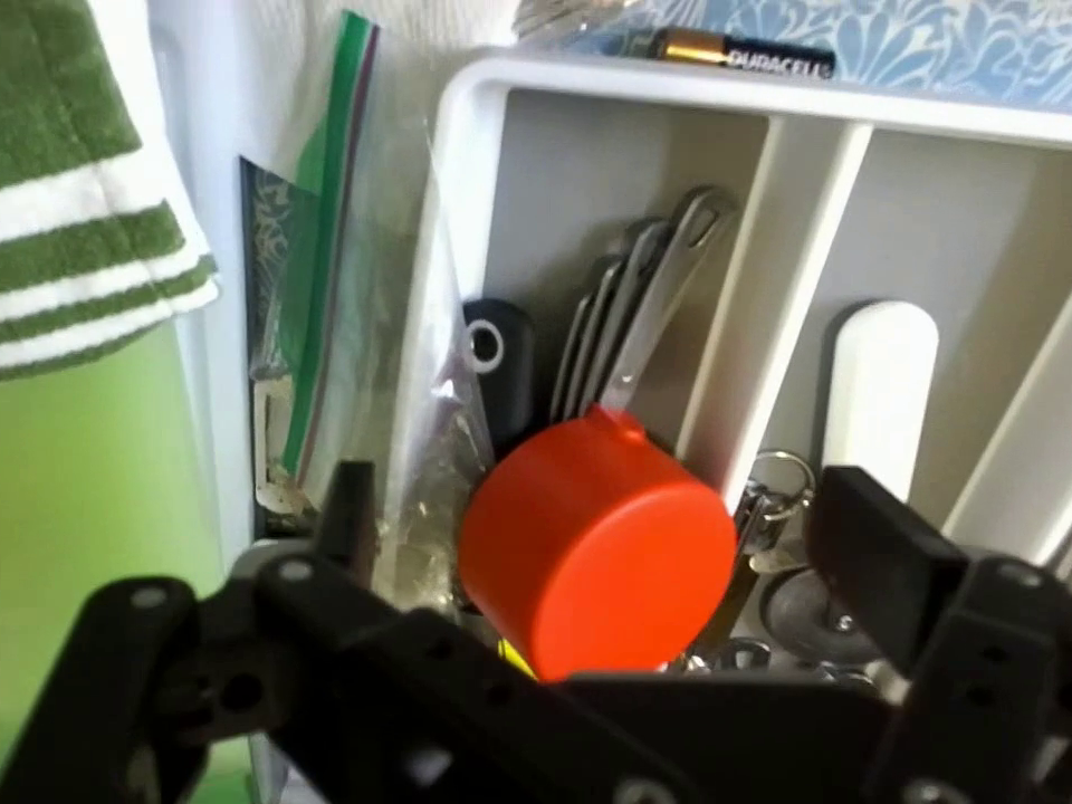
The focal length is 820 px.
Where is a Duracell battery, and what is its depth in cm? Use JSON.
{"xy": [680, 42], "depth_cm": 23.9}
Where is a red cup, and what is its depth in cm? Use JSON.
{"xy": [595, 532], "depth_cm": 24.9}
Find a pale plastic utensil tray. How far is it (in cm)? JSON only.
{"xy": [944, 204], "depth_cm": 25.5}
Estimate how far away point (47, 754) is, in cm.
8.2
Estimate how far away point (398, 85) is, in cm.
23.8
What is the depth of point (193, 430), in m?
0.301
